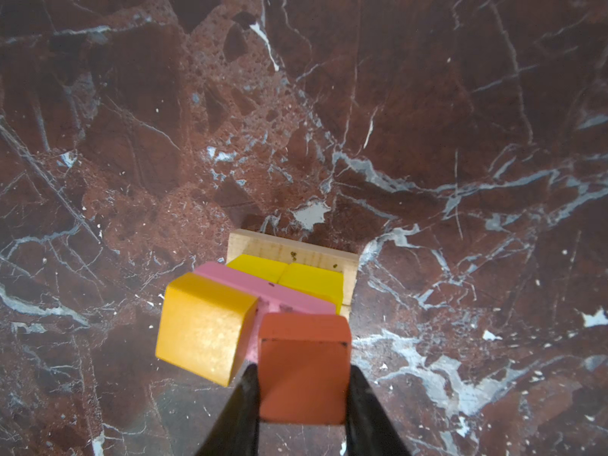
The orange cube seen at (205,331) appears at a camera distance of 90 mm.
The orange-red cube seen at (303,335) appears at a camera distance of 81 mm.
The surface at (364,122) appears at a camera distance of 140 mm.
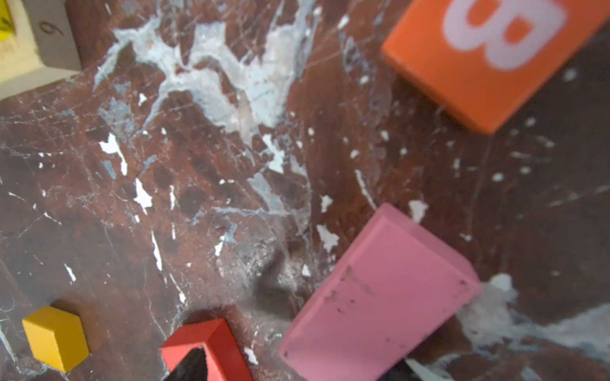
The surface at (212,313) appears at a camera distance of 116 mm.
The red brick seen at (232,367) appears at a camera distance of 109 mm.
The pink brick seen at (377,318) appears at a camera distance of 75 mm.
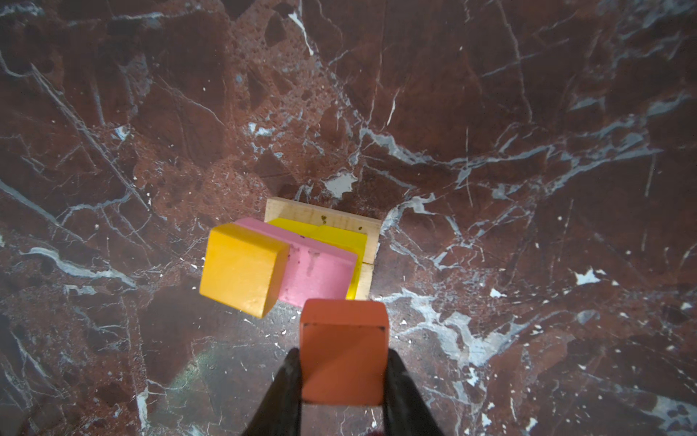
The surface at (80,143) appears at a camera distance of 197 mm.
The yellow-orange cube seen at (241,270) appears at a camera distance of 101 mm.
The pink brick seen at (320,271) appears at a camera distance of 111 mm.
